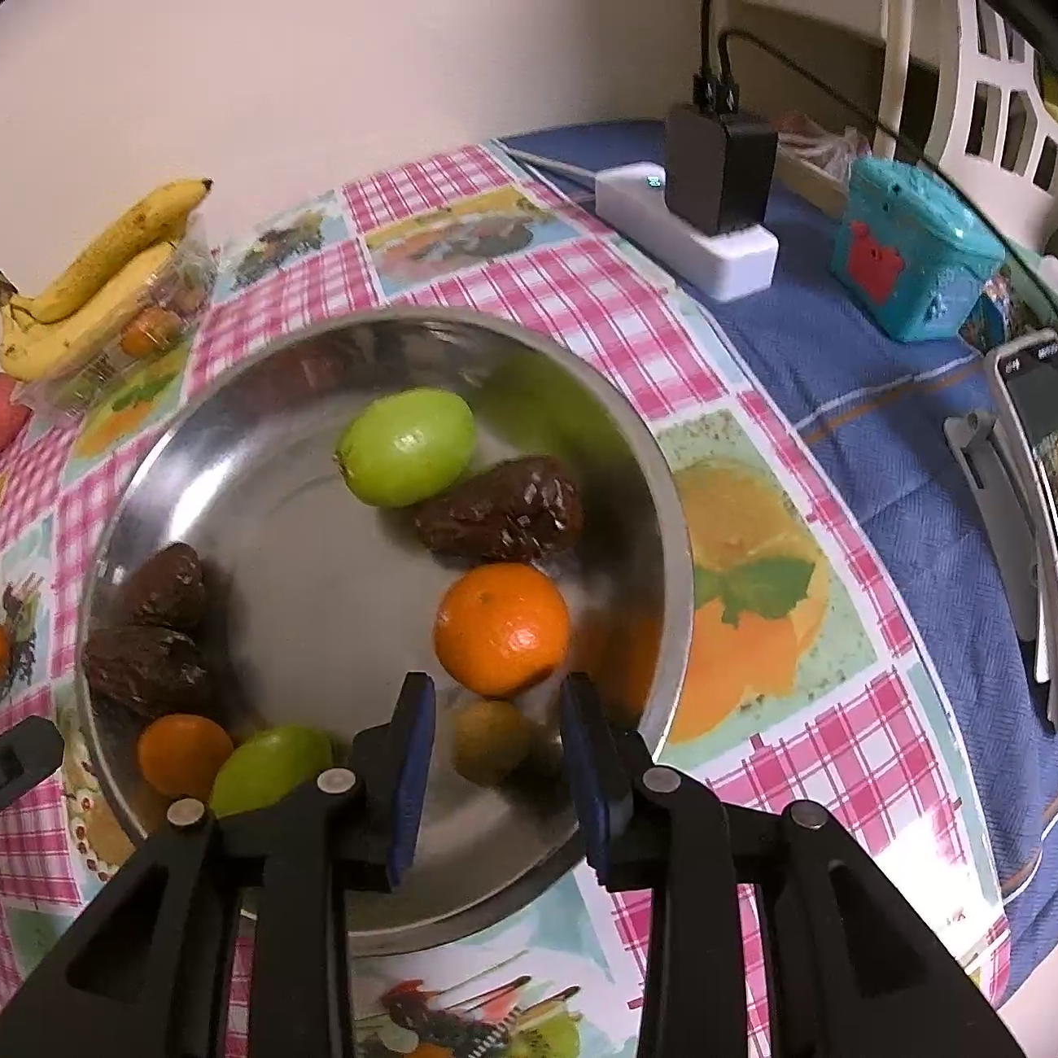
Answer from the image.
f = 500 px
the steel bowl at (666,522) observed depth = 13.1 cm
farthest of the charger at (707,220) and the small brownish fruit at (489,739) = the charger
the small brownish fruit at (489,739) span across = 2.2 cm
